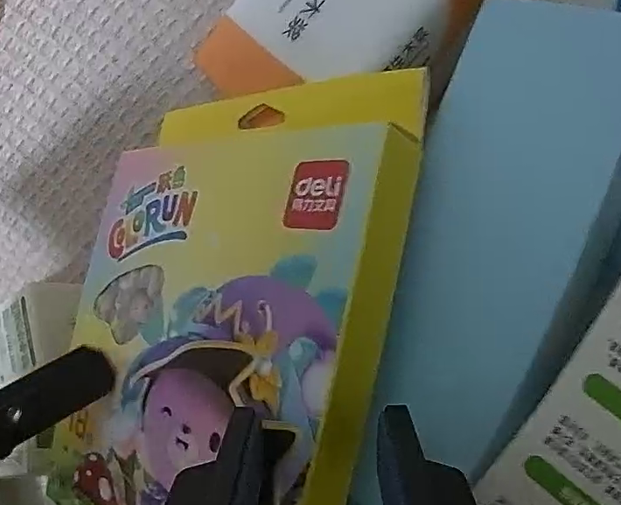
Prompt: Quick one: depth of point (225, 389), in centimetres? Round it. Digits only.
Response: 15

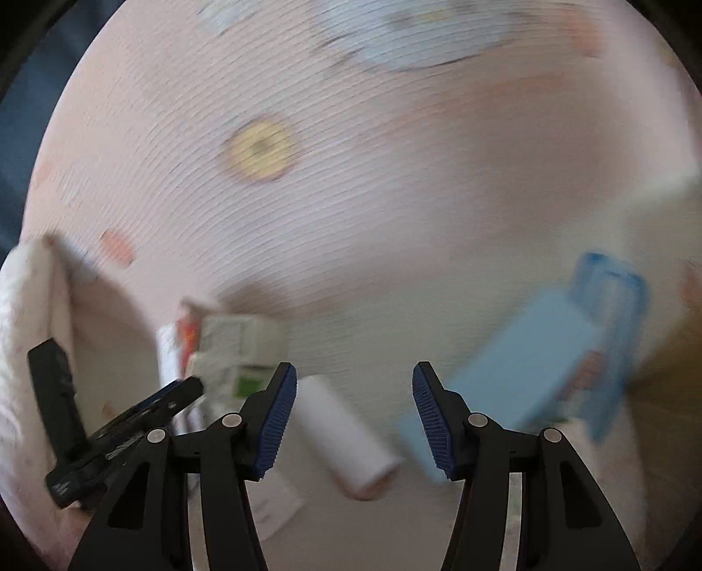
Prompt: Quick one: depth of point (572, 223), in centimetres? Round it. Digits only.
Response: 19

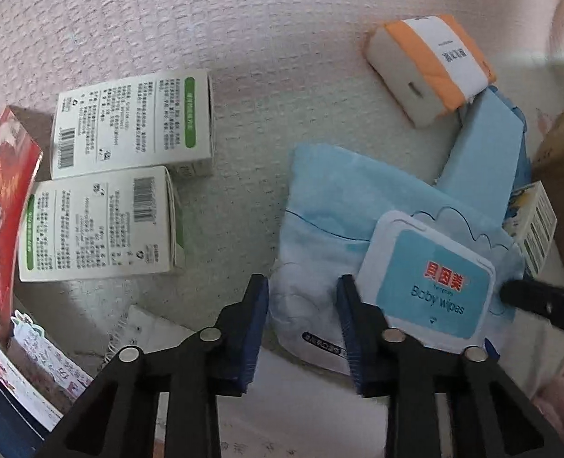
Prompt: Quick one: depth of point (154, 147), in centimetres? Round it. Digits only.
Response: 11

